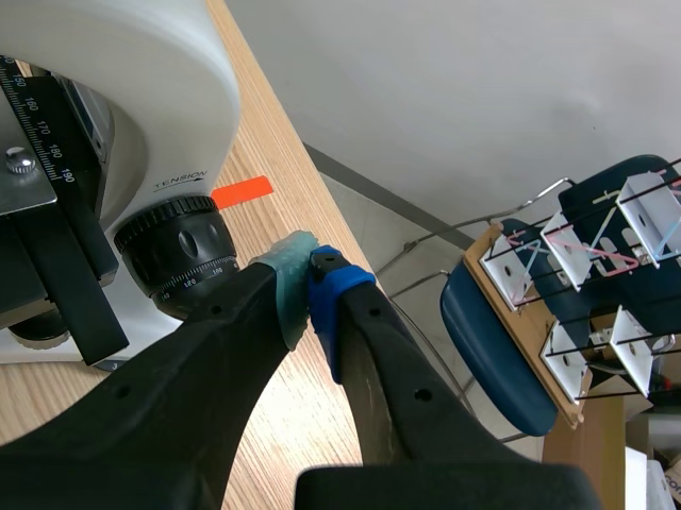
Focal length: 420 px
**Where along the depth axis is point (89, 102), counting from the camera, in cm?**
16.0 cm

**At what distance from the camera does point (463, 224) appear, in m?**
1.327 m

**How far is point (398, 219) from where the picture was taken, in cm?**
158.0 cm

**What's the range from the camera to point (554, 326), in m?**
1.087 m

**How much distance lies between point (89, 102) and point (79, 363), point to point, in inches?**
8.2 in

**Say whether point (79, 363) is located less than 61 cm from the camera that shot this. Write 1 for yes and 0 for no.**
1

